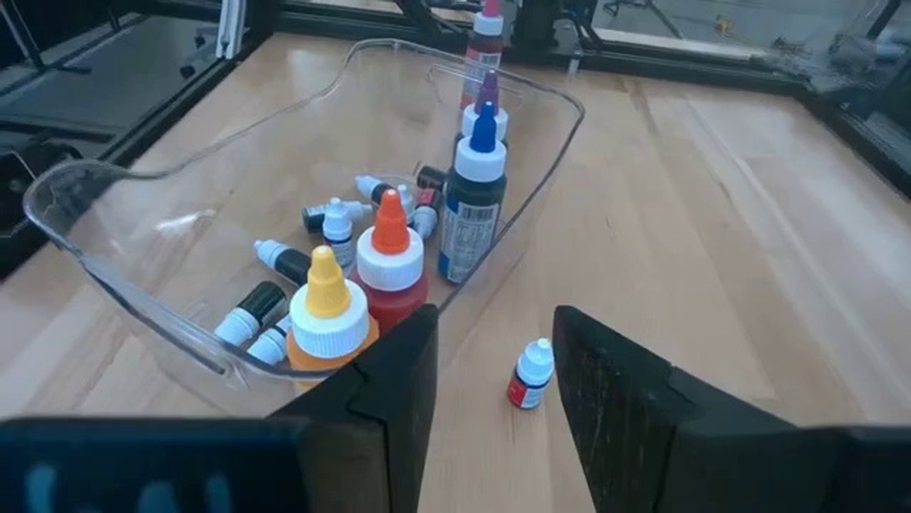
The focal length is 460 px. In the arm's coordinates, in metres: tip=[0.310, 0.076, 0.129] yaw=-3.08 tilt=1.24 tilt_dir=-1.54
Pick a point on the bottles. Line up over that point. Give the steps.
Bottles: pixel (473, 200)
Where the gripper would land: below the image
Offset right in the image ≈ 0.004 m
Offset up in the image ≈ 0.146 m
Image right, in the arm's axes = (cos(yaw), sin(yaw)) = (cos(-3.08), sin(-3.08)) = (-0.998, -0.062)
Image up, in the arm's axes = (-sin(yaw), cos(yaw)) = (0.062, -0.998)
Move = offset right * image right + offset up * image up = 0.004 * (-0.998, -0.062) + 0.146 * (0.062, -0.998) = (0.005, -0.146) m
New position = tip + move = (0.310, 0.076) + (0.005, -0.146) = (0.315, -0.070) m
Length of the move = sqrt(0.005^2 + (-0.146)^2) = 0.146 m
Lined up to begin with (within 0.02 m)? 0.146 >= 0.02, so no
